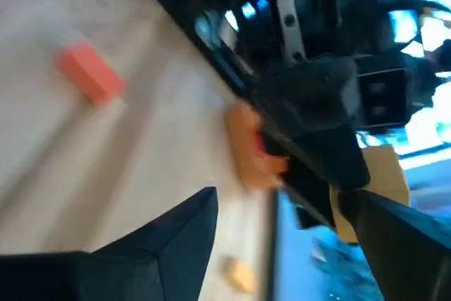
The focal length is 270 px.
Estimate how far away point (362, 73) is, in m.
0.18
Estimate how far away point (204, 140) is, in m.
0.46
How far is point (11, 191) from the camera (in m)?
0.22
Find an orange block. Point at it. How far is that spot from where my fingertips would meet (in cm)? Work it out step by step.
Where the fingertips would meet: pixel (288, 197), depth: about 10.9 cm
Orange block: pixel (83, 66), depth: about 27.8 cm
Forward = object depth - fingertip depth = 27.8 - 10.9 = 16.9 cm
Right of the fingertips: about -19.5 cm
Down from the fingertips: about -10.6 cm
Straight-line distance = sqrt(forward^2 + right^2 + down^2) = sqrt(16.9^2 + (-19.5)^2 + (-10.6)^2) = 27.9 cm
